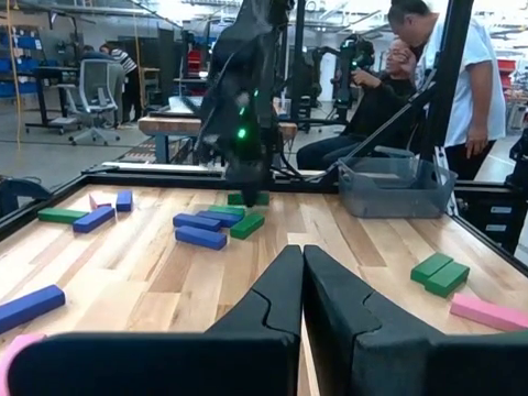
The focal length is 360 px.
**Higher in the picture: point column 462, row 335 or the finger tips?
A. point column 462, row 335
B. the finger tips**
B. the finger tips

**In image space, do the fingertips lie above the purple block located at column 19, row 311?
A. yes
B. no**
A. yes

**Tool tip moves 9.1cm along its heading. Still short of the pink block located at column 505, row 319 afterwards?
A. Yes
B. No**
A. Yes

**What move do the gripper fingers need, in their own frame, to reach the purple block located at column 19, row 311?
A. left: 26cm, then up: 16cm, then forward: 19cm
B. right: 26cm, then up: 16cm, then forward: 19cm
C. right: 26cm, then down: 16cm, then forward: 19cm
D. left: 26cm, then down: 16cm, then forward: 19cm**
D. left: 26cm, then down: 16cm, then forward: 19cm

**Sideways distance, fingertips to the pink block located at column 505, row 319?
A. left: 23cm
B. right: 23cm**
B. right: 23cm

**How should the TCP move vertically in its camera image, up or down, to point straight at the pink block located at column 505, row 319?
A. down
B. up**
A. down

